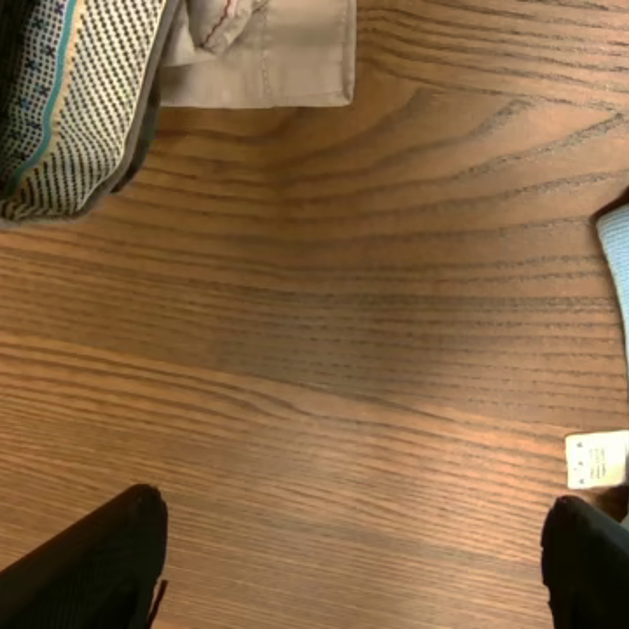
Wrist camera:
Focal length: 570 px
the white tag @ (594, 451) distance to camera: 22.9 cm
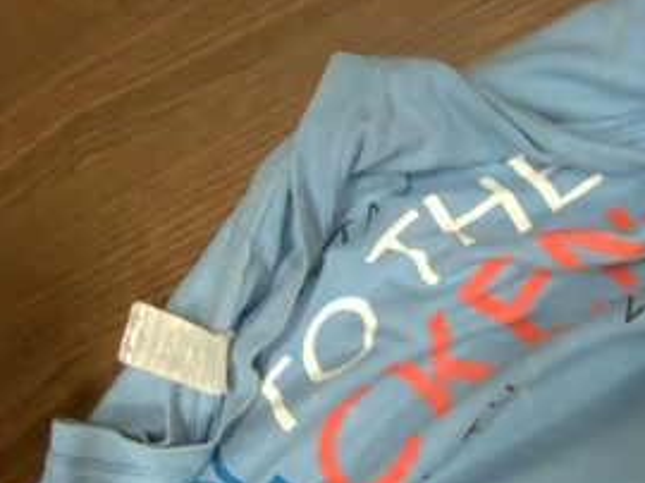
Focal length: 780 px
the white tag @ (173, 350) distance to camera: 31.8 cm
